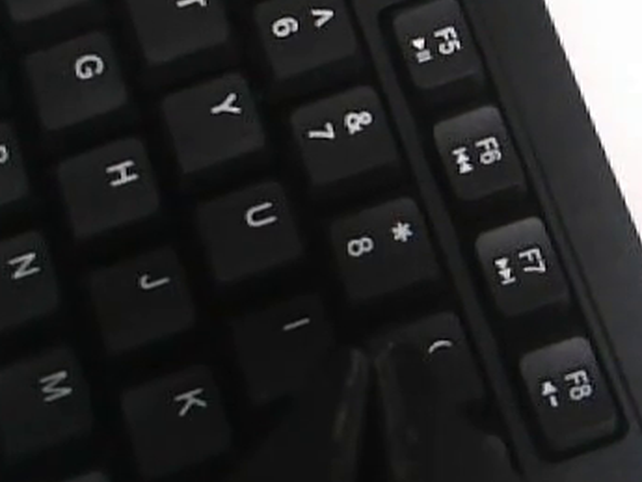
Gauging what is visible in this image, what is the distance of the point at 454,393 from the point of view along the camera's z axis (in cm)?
13.7

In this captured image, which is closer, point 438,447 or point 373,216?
point 438,447

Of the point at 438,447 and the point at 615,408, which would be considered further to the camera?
the point at 615,408

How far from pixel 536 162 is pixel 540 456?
1.76 inches

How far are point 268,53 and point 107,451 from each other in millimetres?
67

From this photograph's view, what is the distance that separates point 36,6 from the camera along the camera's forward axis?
0.499 feet

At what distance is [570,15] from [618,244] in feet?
0.155

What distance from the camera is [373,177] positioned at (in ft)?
0.472

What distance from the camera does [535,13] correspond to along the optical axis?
0.147 meters

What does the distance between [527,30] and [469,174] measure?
27 millimetres

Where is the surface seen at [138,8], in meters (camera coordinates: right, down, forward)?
(-0.030, -0.038, 0.150)

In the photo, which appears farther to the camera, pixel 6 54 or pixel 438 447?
pixel 6 54

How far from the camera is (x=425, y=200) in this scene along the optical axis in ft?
0.473

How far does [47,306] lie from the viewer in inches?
5.72

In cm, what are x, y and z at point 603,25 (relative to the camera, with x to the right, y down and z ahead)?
(5.1, -3.9, 16.3)

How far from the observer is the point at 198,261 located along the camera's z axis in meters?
0.146

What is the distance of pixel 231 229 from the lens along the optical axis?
144mm

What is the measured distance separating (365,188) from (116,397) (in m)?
0.050

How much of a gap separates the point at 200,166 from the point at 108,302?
2.5 cm

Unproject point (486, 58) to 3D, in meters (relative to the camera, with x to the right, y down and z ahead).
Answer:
(0.027, -0.030, 0.146)

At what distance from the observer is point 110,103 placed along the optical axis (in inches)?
5.87
